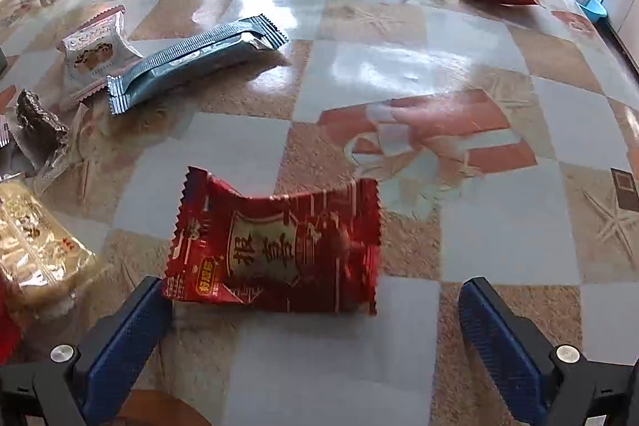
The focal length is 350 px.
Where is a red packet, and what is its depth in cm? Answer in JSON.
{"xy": [274, 246], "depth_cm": 10.2}
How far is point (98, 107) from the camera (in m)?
0.160
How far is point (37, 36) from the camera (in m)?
0.219
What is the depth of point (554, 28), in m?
0.206
